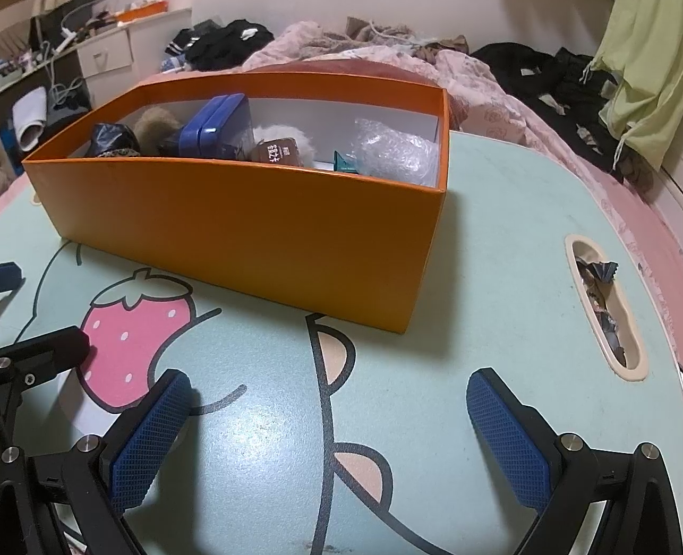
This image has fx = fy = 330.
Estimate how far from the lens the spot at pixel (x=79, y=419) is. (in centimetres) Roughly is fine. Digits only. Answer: 11
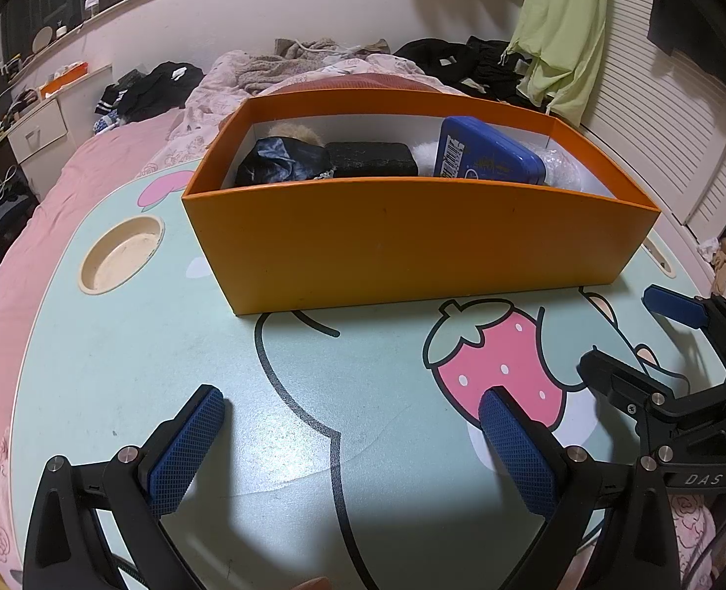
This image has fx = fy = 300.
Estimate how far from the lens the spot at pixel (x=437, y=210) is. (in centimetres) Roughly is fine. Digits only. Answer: 11
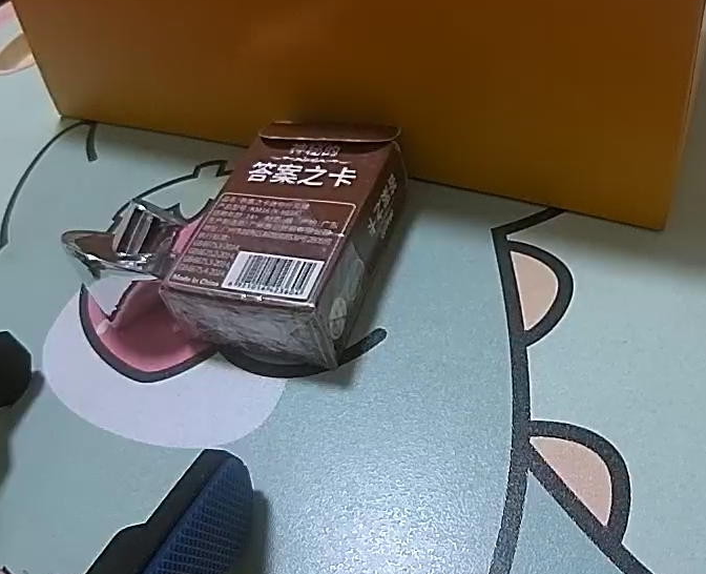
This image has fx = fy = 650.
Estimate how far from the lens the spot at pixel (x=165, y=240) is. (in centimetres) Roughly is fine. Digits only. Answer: 18
